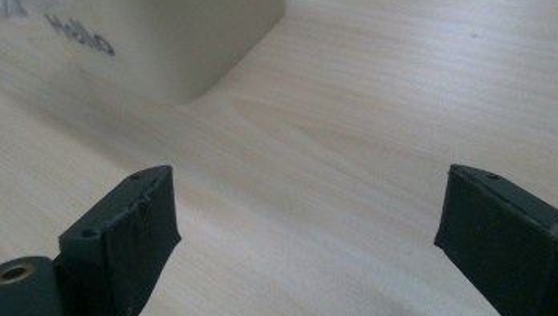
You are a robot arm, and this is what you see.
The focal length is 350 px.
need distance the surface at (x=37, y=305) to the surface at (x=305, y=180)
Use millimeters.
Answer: I get 143 millimeters.
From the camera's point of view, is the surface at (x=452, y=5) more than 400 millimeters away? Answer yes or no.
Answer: no
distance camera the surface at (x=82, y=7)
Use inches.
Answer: Roughly 7.3 inches from the viewpoint.
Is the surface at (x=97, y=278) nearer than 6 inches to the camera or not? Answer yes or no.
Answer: yes
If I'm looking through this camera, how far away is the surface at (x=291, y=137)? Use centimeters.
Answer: I'd say 20.5 centimeters.
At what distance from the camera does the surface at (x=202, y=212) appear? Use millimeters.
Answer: About 185 millimeters from the camera.
